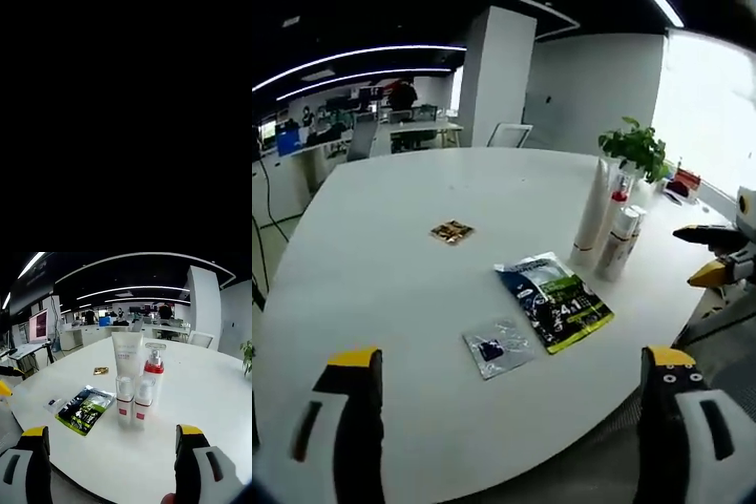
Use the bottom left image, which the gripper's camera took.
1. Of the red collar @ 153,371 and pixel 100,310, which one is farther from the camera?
pixel 100,310
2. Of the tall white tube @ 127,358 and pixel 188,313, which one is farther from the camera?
pixel 188,313
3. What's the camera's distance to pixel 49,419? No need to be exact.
23 cm
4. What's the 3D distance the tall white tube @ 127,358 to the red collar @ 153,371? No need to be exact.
6 cm
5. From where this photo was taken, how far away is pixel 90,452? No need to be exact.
17 cm
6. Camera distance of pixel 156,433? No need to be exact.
21 cm
